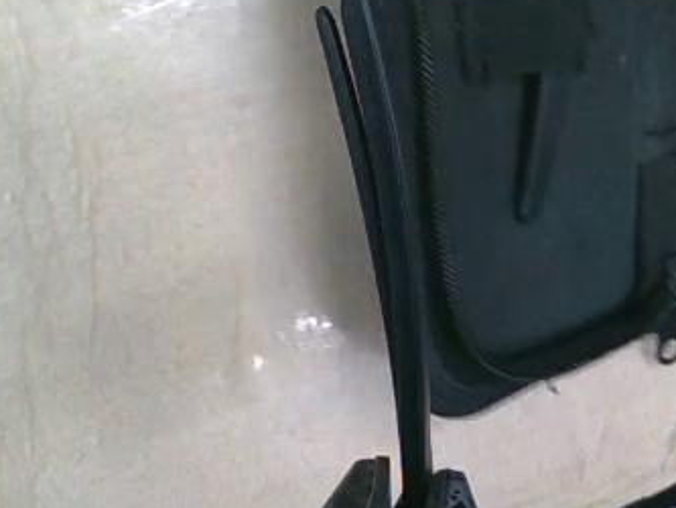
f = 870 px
Question: Depth to the surface at 506,214, please. Answer in cm.
Answer: approx. 22.2 cm

Question: From this vantage point, how far off is the surface at 459,9? Answer in cm.
Answer: approx. 20.9 cm

Question: What's the spatial distance between the surface at 506,214 and the surface at 459,9? Answer in cm.
Answer: approx. 5.1 cm

Question: Does the gap between the lens and the surface at 614,175 exceed 30 cm?
Answer: no

